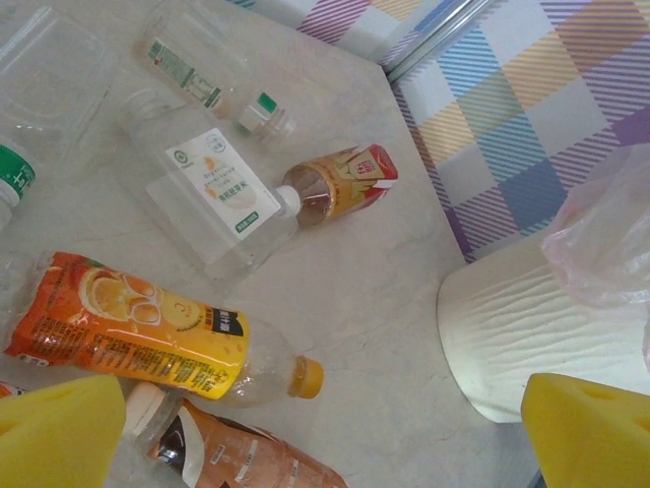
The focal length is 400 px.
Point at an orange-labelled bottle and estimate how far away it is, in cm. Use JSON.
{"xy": [132, 330], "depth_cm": 22.1}
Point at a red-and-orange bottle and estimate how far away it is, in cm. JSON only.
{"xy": [345, 181], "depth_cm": 40.4}
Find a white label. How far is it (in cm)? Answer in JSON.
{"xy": [208, 188], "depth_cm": 30.4}
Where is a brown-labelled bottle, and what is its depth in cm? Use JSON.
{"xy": [239, 458], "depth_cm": 24.2}
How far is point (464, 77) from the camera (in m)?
0.708
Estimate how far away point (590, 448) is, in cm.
7.2
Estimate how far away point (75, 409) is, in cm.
7.6
